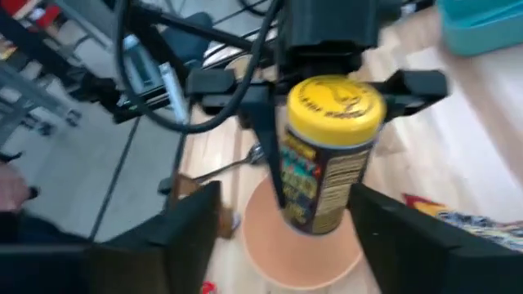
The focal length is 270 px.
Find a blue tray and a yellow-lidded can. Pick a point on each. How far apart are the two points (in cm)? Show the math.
Blue tray: pixel (480, 37), depth ≈ 36.1 cm
Yellow-lidded can: pixel (337, 109), depth ≈ 12.6 cm
Difference in the image plane ≈ 29.6 cm
Depth difference = 36.1 - 12.6 = 23.5 cm
Distance = sqrt(difference in the image plane^2 + depth difference^2) = sqrt(29.6^2 + 23.5^2) = 37.8 cm
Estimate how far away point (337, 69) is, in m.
0.173
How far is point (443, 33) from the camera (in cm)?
40.3
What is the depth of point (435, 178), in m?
0.323
